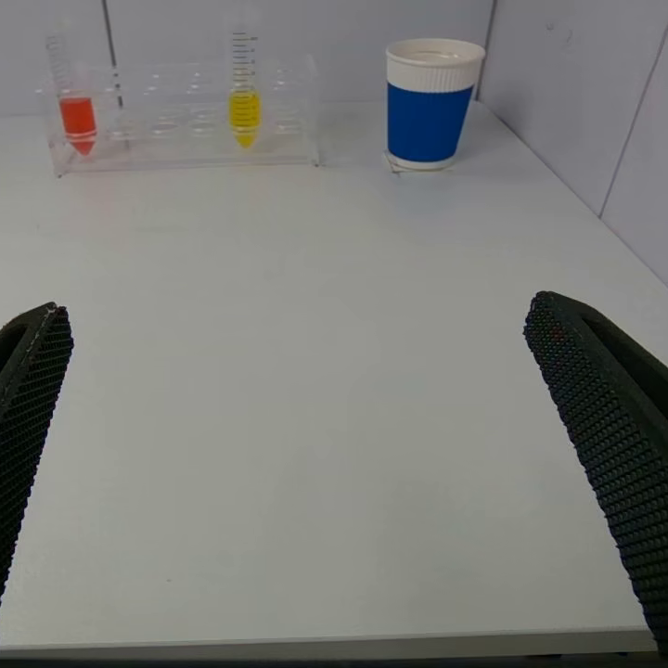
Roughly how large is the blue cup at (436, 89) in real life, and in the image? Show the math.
Actual size ≈ 10.7 cm
Edges: (436, 39), (436, 169)
Apparent size = 169 − 39 = 130 px
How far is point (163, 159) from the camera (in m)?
0.546
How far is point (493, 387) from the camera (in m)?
0.305
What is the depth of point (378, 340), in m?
0.338
